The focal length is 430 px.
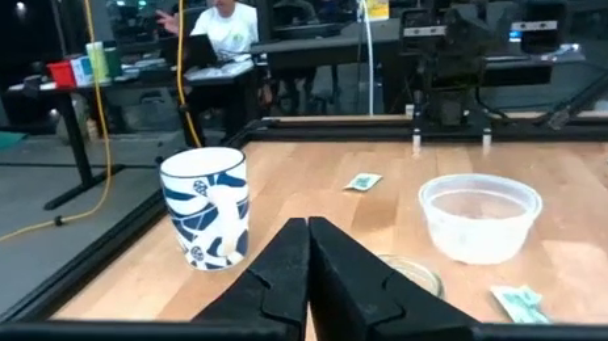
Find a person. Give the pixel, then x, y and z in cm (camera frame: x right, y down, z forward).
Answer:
(225, 19), at (-43.7, -83.4, 229.2)

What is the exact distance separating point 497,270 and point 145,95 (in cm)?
345.2

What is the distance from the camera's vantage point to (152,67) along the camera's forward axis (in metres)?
2.283

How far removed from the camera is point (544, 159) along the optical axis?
62.3cm

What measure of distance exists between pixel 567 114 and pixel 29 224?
2699mm

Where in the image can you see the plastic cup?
[479,215]

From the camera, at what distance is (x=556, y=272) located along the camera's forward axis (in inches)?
15.16

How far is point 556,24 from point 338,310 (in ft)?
1.849

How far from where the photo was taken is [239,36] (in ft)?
7.513

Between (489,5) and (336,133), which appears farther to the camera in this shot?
(336,133)

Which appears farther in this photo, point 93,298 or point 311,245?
point 93,298

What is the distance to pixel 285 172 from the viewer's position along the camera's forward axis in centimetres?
64.5

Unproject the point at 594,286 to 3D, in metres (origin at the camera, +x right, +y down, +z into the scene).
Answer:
(0.234, 0.094, 0.365)

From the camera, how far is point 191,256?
1.356 feet

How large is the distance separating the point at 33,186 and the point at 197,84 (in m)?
1.825

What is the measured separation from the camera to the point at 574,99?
0.674 metres

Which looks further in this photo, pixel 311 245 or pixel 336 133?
pixel 336 133

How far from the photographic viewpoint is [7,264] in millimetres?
1986

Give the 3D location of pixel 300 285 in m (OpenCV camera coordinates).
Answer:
(-0.001, 0.019, 0.070)
